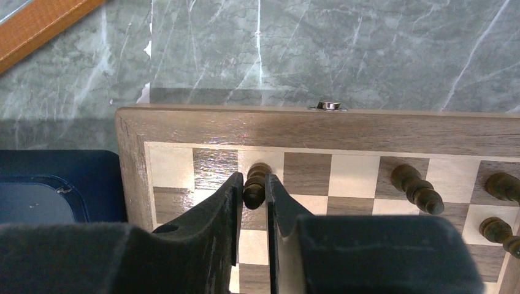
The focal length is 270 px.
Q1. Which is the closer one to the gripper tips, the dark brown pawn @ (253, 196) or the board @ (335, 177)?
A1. Of the dark brown pawn @ (253, 196) and the board @ (335, 177), the fingers are closer to the dark brown pawn.

